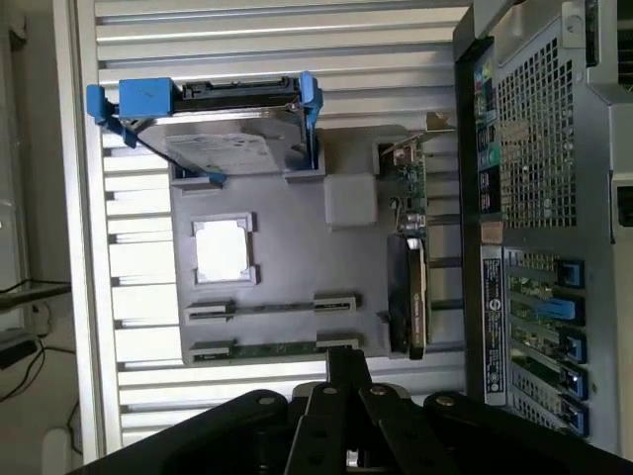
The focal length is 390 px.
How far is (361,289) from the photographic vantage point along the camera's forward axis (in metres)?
0.348

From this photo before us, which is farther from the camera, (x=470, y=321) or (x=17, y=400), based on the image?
(x=17, y=400)

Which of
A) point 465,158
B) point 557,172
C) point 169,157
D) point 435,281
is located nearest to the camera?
point 557,172

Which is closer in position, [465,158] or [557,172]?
[557,172]

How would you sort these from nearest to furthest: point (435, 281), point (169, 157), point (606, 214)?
point (606, 214) < point (169, 157) < point (435, 281)

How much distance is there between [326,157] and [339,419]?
283 millimetres

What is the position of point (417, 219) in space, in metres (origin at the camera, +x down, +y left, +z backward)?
(-0.016, -0.073, -0.279)

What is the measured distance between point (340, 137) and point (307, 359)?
0.203m

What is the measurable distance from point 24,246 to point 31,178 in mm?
227

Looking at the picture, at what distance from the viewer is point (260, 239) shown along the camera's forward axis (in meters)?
0.349

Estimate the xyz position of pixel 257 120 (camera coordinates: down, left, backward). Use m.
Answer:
(-0.066, 0.031, -0.210)

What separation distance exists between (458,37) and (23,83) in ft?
4.584

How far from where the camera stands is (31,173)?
3.931ft

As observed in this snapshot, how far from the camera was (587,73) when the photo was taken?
0.201 metres

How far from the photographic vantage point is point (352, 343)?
329 millimetres

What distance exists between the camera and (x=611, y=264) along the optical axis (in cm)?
18.8

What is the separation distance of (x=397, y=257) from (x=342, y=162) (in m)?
0.103

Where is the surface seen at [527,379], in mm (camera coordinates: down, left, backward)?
(110, -170, -309)

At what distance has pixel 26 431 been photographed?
1.236m

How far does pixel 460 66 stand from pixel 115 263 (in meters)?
0.358

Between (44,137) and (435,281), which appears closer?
(435,281)

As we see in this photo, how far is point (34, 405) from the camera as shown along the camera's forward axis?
1234 millimetres

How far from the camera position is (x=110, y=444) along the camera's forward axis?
0.363m
